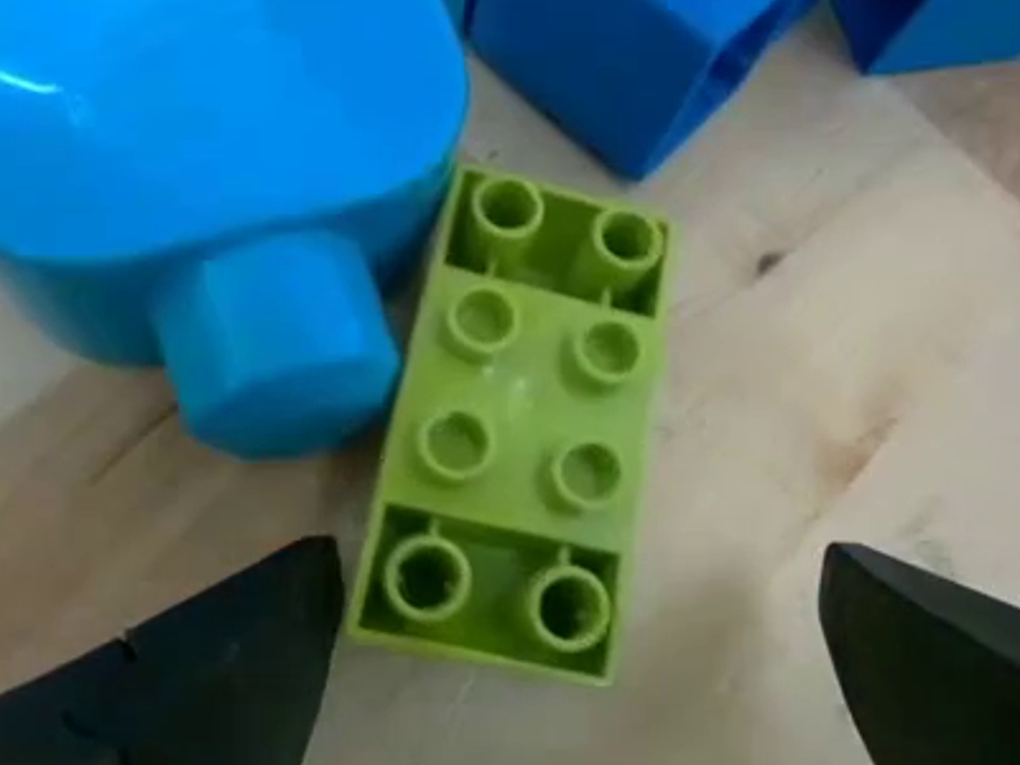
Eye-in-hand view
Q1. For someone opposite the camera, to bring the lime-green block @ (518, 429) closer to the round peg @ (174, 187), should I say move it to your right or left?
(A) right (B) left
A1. A

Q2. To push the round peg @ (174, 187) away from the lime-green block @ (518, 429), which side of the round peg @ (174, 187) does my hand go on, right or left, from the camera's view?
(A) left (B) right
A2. B

